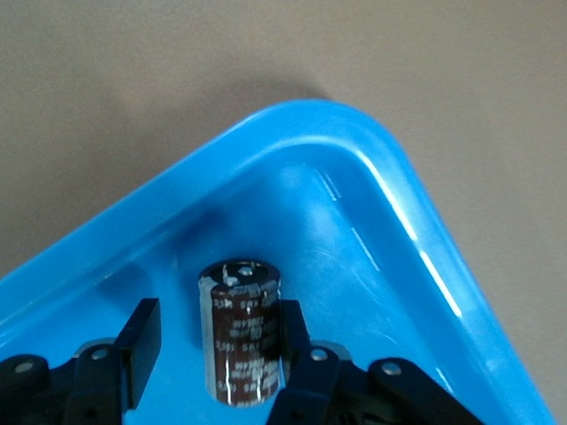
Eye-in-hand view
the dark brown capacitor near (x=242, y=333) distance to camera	134 mm.
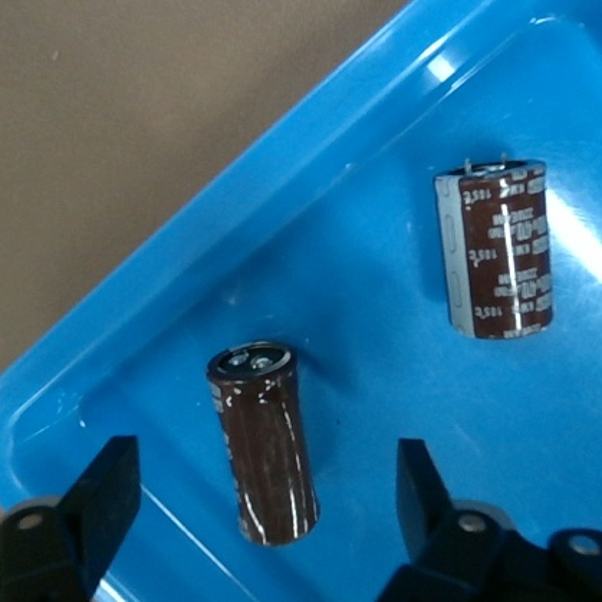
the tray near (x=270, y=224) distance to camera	172 mm.
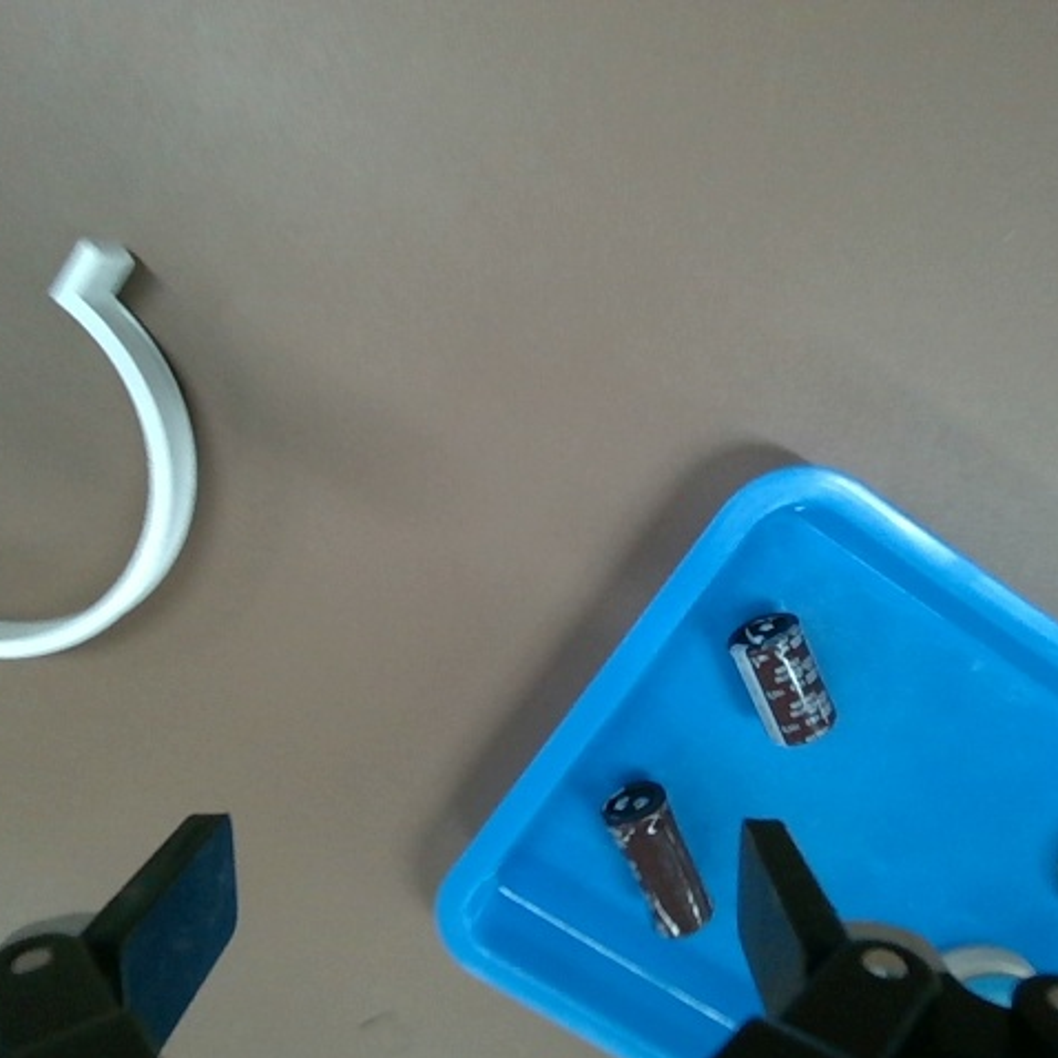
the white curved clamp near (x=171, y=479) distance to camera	329 mm.
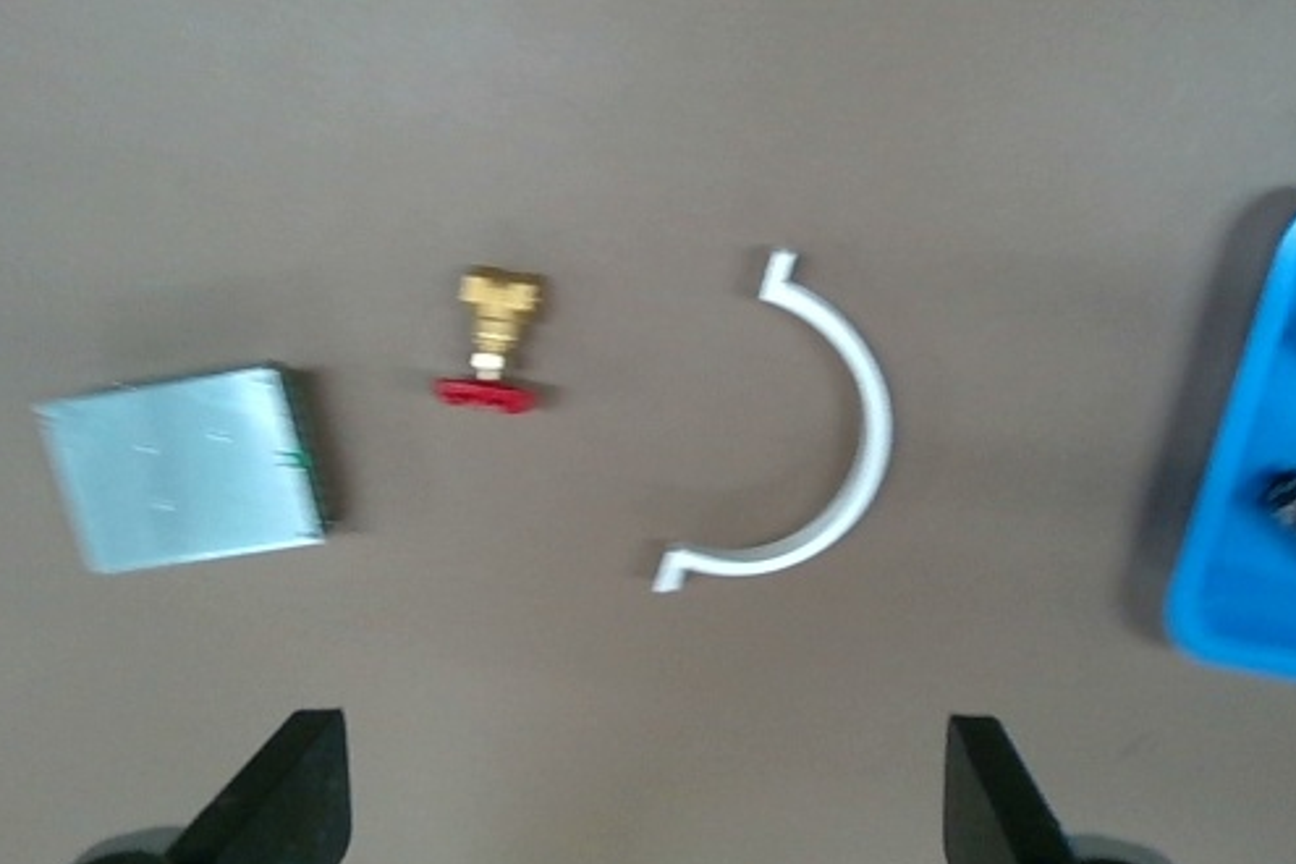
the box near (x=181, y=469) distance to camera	538 mm.
